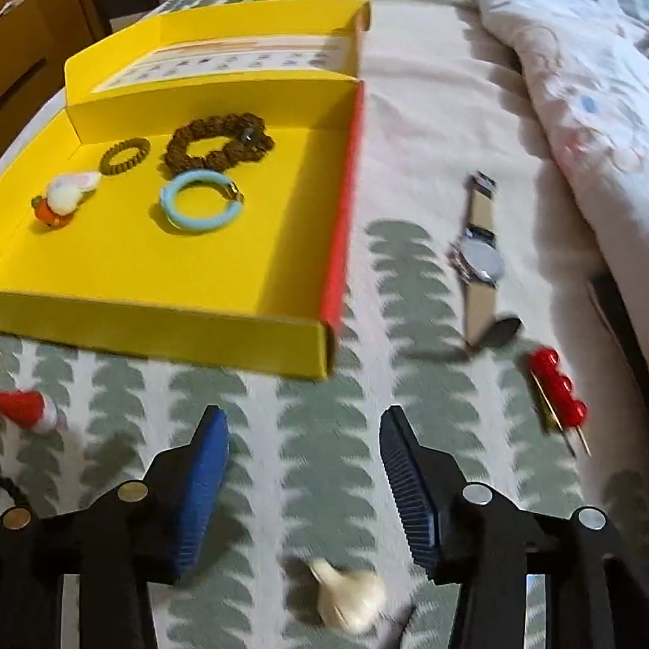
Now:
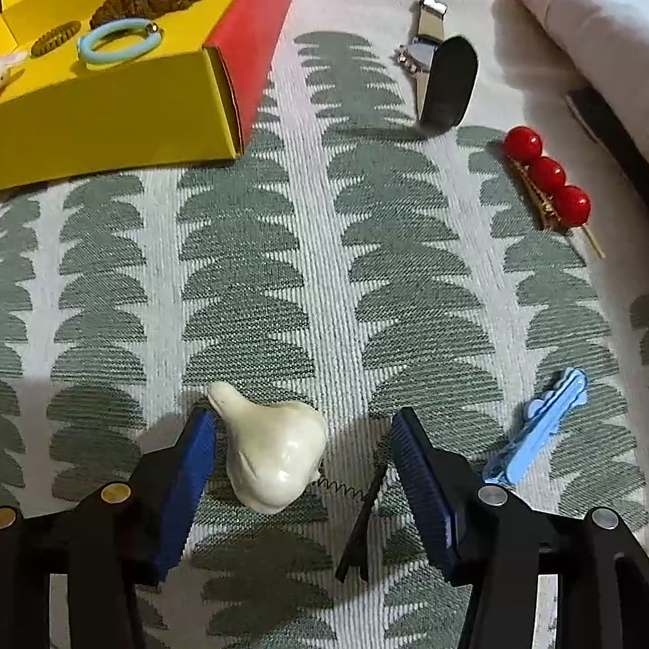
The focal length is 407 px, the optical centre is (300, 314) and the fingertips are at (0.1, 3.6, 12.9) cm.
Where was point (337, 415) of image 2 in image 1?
[389, 575]
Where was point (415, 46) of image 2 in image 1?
[468, 244]
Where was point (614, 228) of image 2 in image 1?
[606, 418]
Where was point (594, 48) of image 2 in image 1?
[620, 250]
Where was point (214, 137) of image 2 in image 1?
[310, 366]
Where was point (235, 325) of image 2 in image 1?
[320, 510]
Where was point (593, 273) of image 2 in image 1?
[580, 465]
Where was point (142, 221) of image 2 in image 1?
[247, 421]
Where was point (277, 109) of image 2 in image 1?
[354, 322]
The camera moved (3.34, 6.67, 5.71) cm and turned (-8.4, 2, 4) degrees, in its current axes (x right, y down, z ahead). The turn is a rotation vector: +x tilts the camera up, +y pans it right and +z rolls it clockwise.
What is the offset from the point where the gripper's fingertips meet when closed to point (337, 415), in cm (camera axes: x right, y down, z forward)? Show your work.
Match in image 1: (389, 575)
Lens distortion: too large to triangulate
Depth ≈ 13.0 cm
Right of the camera = (x - centre x) × depth / focal length = (337 - 300) × 13.0 / 407 = 1.2 cm
Down from the camera = (y - centre y) × depth / focal length = (415 - 314) × 13.0 / 407 = 3.2 cm
Offset = (right, down, depth) - fingertips = (1.2, 3.2, 13.0) - (0.1, 3.6, 12.9) = (1.1, -0.4, 0.1) cm
Between the fingers? yes
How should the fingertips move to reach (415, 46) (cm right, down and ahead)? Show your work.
Match in image 1: (468, 244)
Lens distortion: too large to triangulate
Depth ≈ 20.0 cm
Right of the camera ≈ 7.0 cm
Down from the camera ≈ -16.2 cm
Offset = (right, down, depth) - fingertips = (7.0, -16.2, 20.0) - (0.1, 3.6, 12.9) = (6.9, -19.8, 7.1) cm
Between the fingers? no
